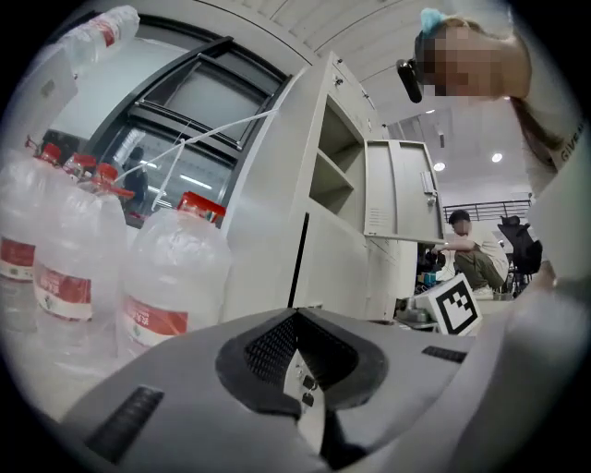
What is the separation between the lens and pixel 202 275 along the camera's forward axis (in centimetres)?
25.9

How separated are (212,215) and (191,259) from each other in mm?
119

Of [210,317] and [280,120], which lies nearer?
[210,317]

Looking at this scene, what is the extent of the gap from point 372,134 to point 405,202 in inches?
19.57

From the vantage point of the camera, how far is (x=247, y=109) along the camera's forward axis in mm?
963

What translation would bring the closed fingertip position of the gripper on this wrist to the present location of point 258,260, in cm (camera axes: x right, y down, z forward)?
(-7.8, -0.6, 13.9)

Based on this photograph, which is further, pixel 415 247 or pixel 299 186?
pixel 415 247

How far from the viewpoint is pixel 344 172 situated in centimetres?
54.9

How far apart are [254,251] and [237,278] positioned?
9.1 centimetres

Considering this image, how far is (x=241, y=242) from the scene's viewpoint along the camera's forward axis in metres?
0.350

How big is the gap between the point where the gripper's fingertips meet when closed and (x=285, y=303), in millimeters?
104

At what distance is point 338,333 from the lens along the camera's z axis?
65 mm

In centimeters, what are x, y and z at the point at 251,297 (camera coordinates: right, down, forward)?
(-8.0, 11.1, 23.1)

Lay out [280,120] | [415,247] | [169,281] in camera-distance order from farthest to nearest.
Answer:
[415,247]
[280,120]
[169,281]

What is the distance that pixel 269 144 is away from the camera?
0.484 meters

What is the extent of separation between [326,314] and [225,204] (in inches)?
33.69

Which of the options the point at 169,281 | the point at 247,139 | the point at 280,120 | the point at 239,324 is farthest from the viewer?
the point at 247,139

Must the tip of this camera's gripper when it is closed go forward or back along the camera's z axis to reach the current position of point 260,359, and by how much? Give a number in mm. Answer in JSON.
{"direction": "back", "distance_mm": 53}

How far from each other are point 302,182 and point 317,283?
0.591ft

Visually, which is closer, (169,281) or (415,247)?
(169,281)

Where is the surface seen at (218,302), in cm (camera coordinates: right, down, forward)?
(-19.3, 16.6, 29.9)

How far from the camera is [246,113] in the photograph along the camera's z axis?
0.956 metres

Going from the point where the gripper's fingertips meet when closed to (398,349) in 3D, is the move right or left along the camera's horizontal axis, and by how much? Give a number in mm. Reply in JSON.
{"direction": "right", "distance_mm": 37}

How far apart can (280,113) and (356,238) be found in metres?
0.739

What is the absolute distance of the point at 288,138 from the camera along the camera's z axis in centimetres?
34.2

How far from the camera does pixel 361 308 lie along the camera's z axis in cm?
35.5

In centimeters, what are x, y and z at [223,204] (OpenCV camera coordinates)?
(-44.7, -18.7, 78.2)
